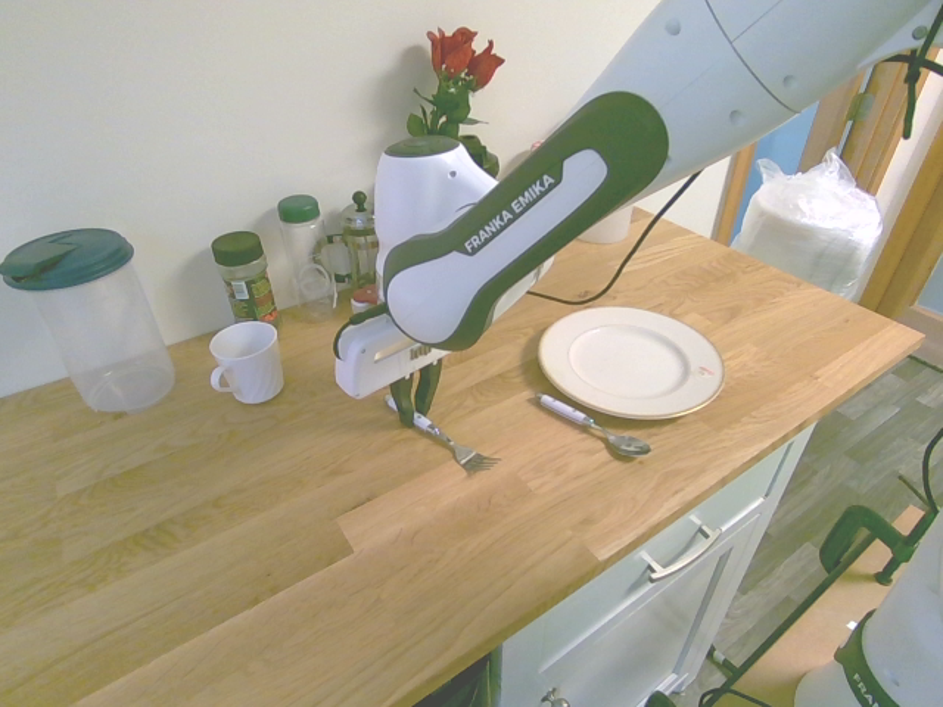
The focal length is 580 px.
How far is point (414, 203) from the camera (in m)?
0.51
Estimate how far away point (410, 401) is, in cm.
69.3
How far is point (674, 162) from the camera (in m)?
0.35
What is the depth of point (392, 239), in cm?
53.8
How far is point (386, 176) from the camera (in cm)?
51.1
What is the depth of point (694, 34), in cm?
32.2
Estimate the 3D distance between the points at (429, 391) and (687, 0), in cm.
48.7
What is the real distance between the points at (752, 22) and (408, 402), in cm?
50.5
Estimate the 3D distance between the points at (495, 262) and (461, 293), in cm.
3.7
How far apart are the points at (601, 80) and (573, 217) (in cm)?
8.3
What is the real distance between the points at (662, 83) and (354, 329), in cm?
35.9
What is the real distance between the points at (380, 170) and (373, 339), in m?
0.16
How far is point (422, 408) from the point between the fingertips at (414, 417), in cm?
1.5
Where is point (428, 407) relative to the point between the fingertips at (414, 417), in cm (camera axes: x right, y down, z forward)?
1.8, -1.4, -1.1
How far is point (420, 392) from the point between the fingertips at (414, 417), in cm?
3.7
